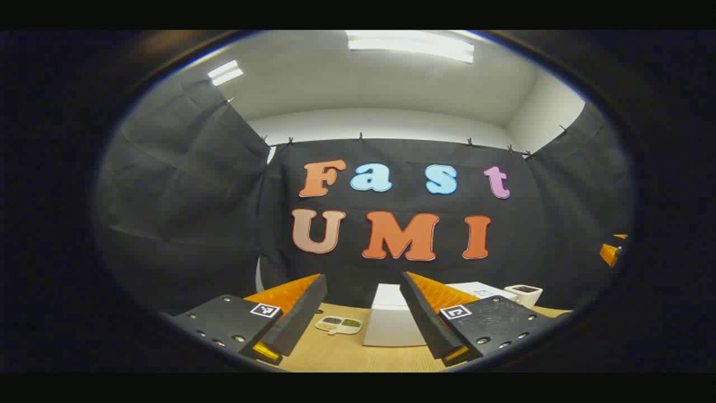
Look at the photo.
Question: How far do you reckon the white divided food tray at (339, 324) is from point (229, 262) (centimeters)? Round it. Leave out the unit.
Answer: 68

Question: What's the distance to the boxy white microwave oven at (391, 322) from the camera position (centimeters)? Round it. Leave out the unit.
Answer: 30

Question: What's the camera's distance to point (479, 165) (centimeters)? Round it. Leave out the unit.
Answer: 90

